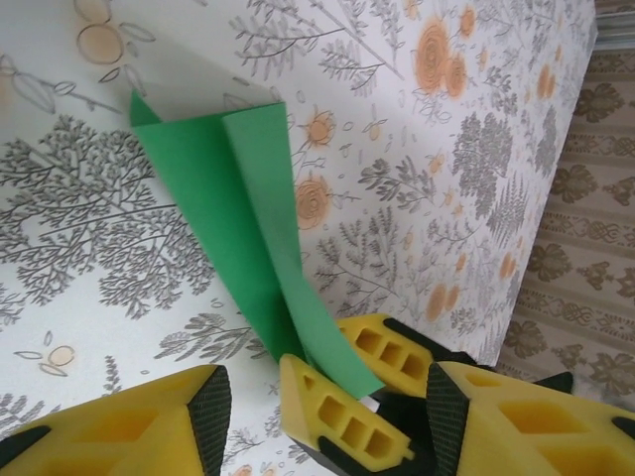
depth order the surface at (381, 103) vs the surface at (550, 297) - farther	the surface at (550, 297)
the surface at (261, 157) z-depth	6 inches
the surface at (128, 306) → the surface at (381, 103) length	7 inches
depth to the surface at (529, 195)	21 inches
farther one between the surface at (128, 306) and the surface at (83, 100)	the surface at (128, 306)
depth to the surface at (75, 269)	5 inches
